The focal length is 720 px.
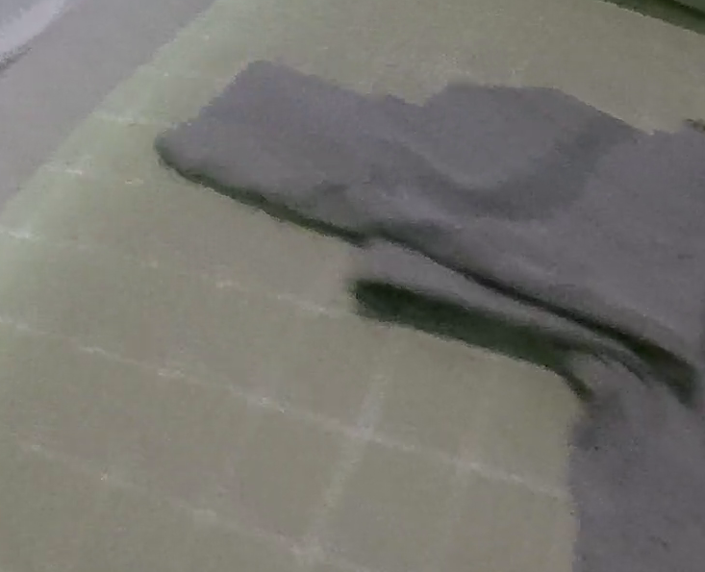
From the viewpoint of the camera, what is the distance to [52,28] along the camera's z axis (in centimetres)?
43.9

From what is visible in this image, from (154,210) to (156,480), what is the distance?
0.135m

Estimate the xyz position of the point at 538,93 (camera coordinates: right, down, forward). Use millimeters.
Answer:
(95, -104, 358)

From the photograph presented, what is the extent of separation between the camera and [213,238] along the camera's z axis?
0.992 ft

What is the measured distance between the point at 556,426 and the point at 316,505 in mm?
87

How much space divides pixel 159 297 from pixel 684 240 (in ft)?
0.707

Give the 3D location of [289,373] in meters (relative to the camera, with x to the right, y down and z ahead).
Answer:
(-0.023, 0.032, 0.257)

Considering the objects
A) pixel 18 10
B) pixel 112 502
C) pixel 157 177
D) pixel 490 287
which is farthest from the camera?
pixel 18 10

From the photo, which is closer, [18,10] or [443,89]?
[443,89]

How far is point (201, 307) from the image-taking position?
0.914ft

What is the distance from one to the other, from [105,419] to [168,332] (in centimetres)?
4.4

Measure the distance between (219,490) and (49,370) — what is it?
0.091m

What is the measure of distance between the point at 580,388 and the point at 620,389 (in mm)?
15

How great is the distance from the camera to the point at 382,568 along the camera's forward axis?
205mm

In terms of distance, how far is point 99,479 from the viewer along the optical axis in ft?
0.753

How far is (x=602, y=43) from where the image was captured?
401mm

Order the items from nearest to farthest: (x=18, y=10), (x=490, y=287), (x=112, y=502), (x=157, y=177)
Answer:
(x=112, y=502) < (x=490, y=287) < (x=157, y=177) < (x=18, y=10)

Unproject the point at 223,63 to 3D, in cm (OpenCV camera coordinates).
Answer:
(-7.4, -12.8, 38.7)

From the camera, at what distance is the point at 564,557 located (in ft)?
0.665

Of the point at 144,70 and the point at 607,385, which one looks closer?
the point at 607,385

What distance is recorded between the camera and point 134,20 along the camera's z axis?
1.430ft

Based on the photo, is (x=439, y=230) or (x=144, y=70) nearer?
(x=439, y=230)

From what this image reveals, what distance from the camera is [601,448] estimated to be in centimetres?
22.2
